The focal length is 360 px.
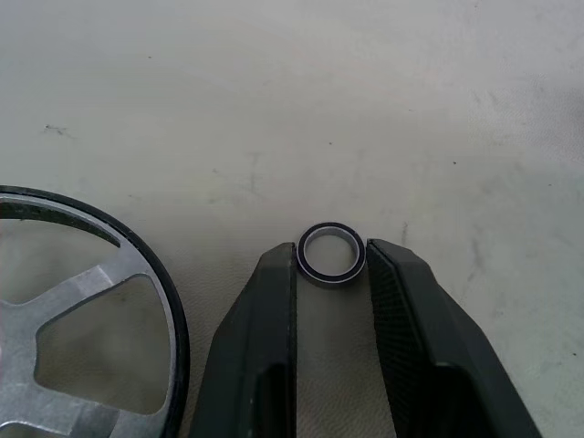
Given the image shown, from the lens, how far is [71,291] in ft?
0.28

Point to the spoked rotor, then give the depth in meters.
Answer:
(64,320), 0.091 meters

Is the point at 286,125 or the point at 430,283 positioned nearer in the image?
the point at 430,283

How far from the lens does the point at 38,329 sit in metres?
0.08

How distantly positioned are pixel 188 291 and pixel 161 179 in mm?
46

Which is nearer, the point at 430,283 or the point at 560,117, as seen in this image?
the point at 430,283

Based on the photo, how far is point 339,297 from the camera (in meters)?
0.10

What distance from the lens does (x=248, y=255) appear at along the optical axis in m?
0.11

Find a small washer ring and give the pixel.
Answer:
(329,253)

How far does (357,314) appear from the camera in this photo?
9.7 centimetres

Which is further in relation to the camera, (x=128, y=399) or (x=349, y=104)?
(x=349, y=104)

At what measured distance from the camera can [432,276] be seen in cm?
7.3

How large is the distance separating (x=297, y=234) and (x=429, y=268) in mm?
45

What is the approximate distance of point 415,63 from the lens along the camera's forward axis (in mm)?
163

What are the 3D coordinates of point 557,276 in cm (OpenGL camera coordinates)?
(7.8, -1.6, -10.6)

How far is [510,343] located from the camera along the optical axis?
0.10m

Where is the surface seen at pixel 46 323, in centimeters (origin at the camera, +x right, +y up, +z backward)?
(-5.9, -2.4, -8.3)

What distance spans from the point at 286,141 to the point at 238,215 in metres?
0.04

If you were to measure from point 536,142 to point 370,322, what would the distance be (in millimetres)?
101
